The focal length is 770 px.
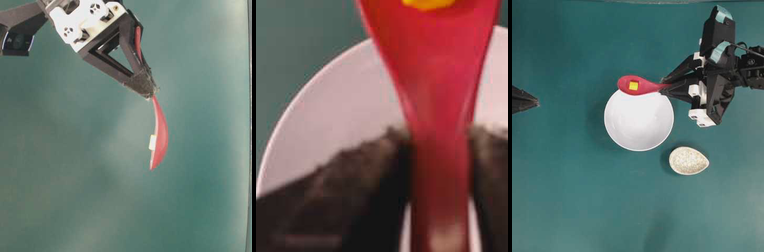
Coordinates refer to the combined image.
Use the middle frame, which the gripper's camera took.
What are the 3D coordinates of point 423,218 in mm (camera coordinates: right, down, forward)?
(9, 19, 160)

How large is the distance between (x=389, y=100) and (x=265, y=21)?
4.63 inches

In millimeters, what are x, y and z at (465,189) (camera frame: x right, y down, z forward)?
(17, 13, 161)

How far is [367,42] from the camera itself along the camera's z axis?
33.8 cm

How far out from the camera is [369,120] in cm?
35.5

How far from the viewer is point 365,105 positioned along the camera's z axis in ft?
1.157

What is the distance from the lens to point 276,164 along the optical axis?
1.081 feet

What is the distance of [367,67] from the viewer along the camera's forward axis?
345 millimetres

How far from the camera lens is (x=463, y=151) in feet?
0.540

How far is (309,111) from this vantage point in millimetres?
339

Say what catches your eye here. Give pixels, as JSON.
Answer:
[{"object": "pink-red spoon", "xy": [429, 21]}]

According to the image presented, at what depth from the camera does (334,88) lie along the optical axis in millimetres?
343
